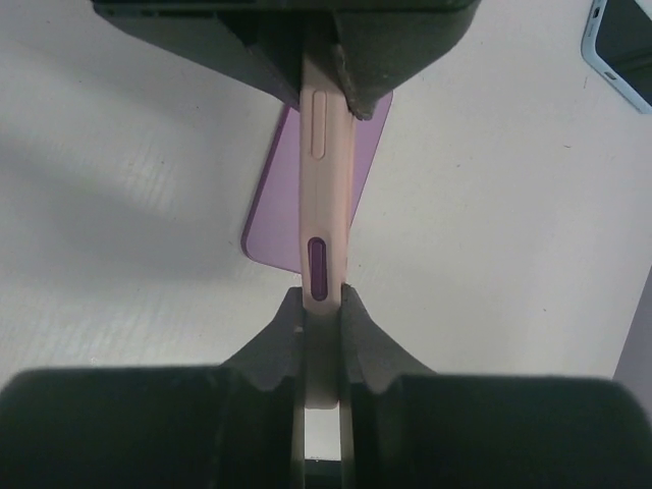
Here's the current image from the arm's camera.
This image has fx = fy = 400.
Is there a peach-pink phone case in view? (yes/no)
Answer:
yes
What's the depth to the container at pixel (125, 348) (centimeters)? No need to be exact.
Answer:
not in the image
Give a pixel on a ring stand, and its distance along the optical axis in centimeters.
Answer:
ring stand not found
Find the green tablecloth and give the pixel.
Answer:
not found
